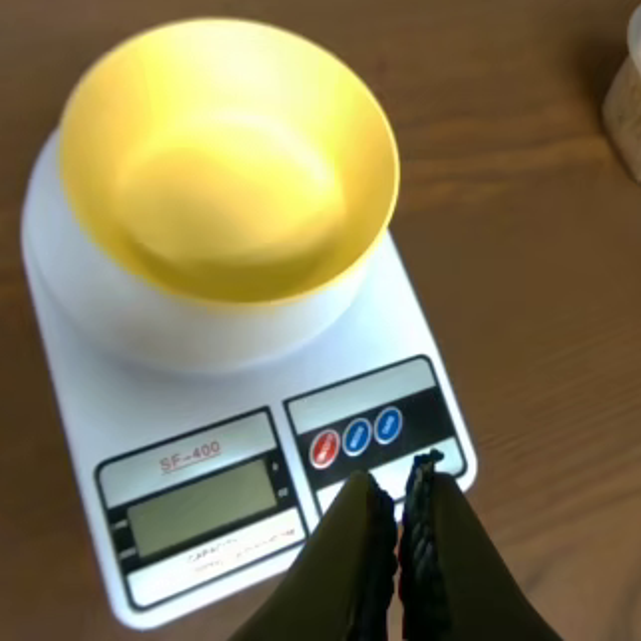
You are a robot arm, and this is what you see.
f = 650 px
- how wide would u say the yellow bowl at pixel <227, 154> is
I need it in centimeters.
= 11.7
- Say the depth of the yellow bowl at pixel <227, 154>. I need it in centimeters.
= 27.3
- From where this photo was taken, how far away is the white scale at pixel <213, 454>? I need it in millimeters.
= 250
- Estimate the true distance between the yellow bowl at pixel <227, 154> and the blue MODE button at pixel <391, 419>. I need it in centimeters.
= 13.2
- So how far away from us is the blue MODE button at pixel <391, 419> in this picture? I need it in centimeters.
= 27.6
